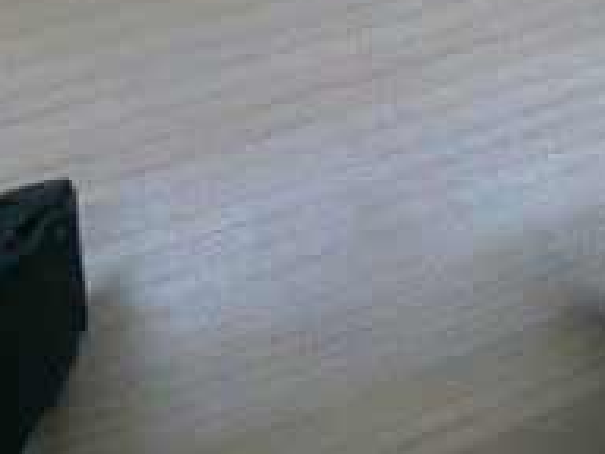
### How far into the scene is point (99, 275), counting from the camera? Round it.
~10 cm.

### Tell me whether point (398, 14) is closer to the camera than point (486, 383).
No.

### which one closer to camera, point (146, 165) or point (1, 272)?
Point (1, 272).

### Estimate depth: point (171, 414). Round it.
~10 cm.

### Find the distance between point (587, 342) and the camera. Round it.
~10 cm.

